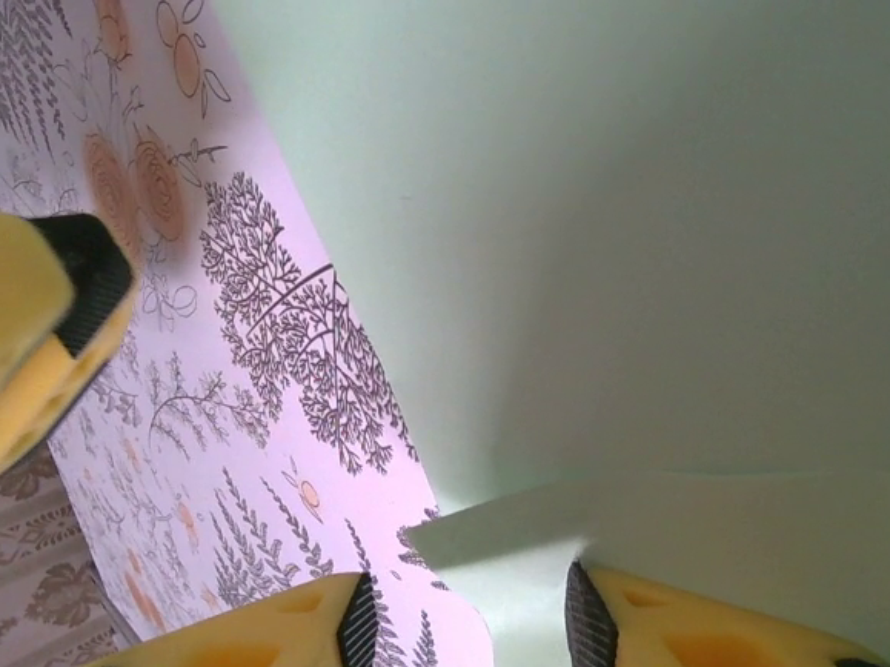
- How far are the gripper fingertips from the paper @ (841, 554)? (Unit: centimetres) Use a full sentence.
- From the fingertips, the distance to the paper @ (841, 554) comes to 5.1 centimetres.
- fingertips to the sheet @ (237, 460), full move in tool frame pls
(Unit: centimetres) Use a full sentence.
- The TCP reaches the sheet @ (237, 460) after a tool-frame translation of 7.1 centimetres to the left, 3.1 centimetres down and 8.6 centimetres forward.
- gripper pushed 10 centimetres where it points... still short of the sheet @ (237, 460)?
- no
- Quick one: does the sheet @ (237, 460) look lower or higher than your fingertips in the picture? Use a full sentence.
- The sheet @ (237, 460) is higher in the picture.
